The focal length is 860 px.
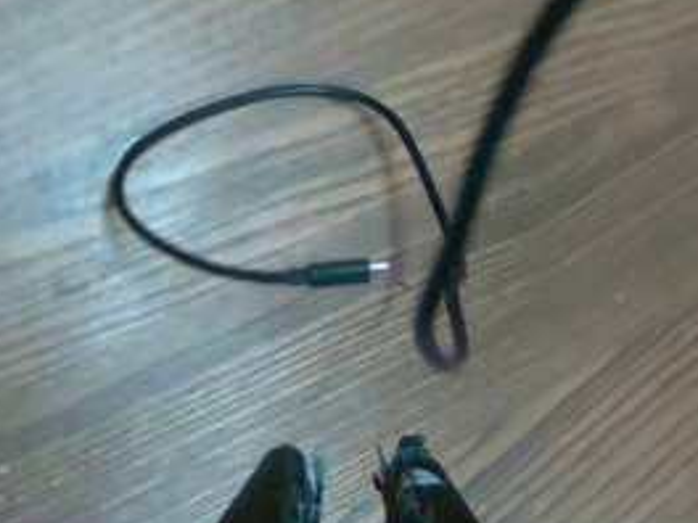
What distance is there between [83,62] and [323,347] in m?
0.156

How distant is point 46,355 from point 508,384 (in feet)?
0.664

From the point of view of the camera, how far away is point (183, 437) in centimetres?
35.2

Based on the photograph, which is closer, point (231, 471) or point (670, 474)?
point (231, 471)

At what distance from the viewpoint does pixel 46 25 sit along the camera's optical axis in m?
0.343

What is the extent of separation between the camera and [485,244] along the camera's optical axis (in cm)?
40.3

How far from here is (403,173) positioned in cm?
39.2

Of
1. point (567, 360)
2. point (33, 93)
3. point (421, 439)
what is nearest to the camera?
point (33, 93)

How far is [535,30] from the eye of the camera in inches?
16.53

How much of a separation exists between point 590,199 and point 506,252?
0.056 meters

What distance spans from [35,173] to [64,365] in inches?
3.01

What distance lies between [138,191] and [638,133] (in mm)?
253

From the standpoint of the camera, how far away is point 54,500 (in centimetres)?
33.5

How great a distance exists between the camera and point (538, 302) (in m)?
0.410

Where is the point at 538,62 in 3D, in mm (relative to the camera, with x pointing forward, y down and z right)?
(419, -100, 94)

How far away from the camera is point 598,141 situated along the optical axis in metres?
0.428

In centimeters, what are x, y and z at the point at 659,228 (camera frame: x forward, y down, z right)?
(43.6, -1.7, 15.9)

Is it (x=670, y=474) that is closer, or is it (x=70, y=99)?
(x=70, y=99)

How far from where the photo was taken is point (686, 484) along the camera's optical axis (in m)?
0.432

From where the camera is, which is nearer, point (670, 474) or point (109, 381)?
point (109, 381)

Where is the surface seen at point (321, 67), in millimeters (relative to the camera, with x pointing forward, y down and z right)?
(381, -88, -12)

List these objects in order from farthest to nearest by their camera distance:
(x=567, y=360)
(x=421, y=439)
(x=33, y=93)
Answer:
1. (x=567, y=360)
2. (x=421, y=439)
3. (x=33, y=93)

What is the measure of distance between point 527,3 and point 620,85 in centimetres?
6.5
